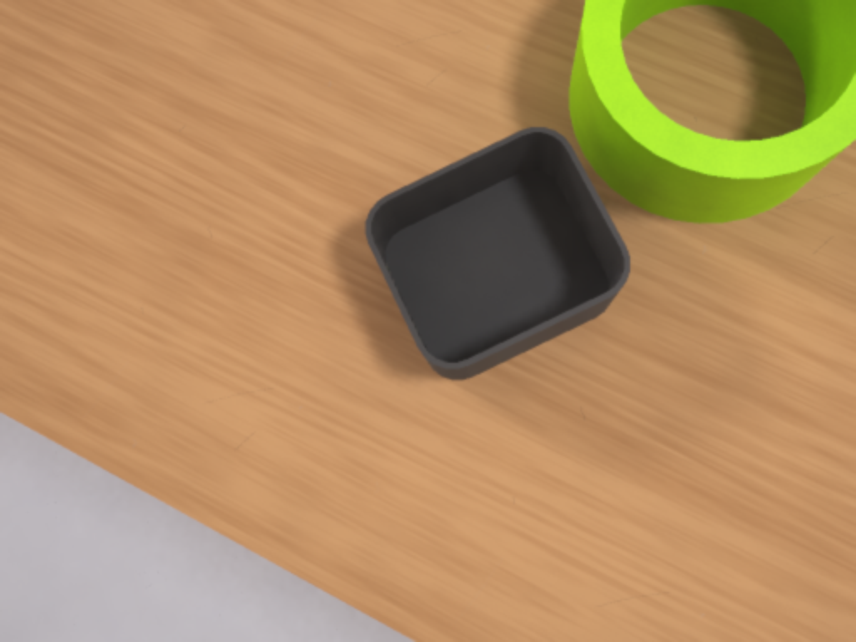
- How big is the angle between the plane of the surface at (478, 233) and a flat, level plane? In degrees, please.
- About 0°.
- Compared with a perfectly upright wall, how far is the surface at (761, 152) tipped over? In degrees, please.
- About 90°.
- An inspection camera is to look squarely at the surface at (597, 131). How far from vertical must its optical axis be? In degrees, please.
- About 90°.
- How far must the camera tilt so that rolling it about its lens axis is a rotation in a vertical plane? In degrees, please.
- About 79°.
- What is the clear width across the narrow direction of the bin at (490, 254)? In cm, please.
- About 6.0 cm.
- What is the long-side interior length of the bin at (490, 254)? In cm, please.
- About 7.1 cm.
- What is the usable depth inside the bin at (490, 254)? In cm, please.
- About 3.5 cm.
